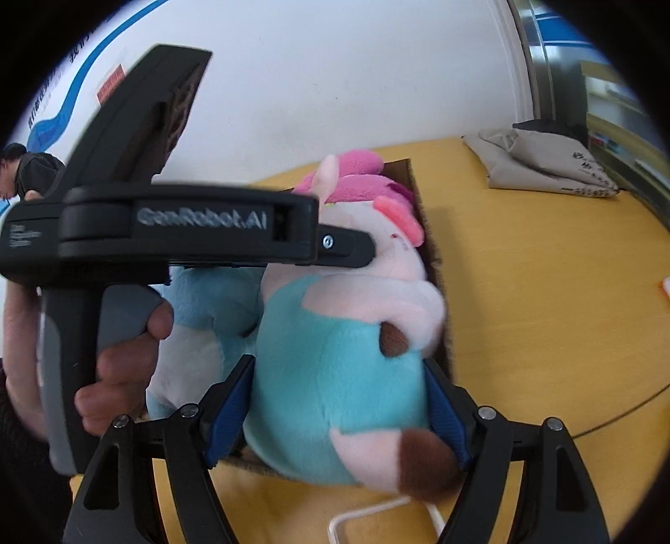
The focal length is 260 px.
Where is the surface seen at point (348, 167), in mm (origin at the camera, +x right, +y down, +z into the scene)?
(14, -139, 272)

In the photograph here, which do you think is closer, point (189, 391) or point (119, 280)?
point (119, 280)

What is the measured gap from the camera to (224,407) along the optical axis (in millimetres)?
74

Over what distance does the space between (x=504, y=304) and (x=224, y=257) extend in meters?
0.24

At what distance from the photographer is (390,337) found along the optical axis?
102 millimetres

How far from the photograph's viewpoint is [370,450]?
0.238 feet

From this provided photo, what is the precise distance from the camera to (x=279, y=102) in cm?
61.8

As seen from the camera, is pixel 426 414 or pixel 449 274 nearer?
pixel 426 414

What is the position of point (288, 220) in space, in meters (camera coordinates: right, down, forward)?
(-0.012, -0.018, 0.065)

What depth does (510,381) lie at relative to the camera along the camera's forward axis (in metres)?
0.16

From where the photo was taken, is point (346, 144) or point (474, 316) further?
point (346, 144)

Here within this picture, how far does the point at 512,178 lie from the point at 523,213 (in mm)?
94

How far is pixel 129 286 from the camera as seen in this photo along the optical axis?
0.08m

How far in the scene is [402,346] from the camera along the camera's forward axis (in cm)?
10.3

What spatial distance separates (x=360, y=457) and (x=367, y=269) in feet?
0.26

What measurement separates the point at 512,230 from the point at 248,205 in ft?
1.10

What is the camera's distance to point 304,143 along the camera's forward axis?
71.2 cm
